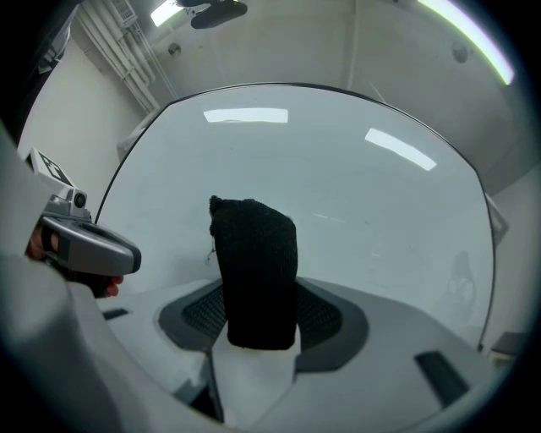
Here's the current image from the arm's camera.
What's the range from the camera to the point at column 163, row 174? Give it in metres.
About 1.2 meters.

I'd like to know the distance between the point at column 238, row 102 and the point at column 325, row 134. Give it in metres.
Approximately 1.3 meters.

Length of the straight line joining the point at column 161, row 170 and the point at column 163, row 174? Give it in metres.
I'd say 0.1 meters.

Give the depth of the point at column 238, row 102 relative to the camera. Give it in metres.
I'd estimate 1.4 meters.

Checking: how far is the point at column 337, row 184 from the point at column 163, row 133? Give it in metres.
2.6 meters

The point at column 174, row 121 is how far from the camera? Give it in metres.
Its depth is about 1.5 meters.

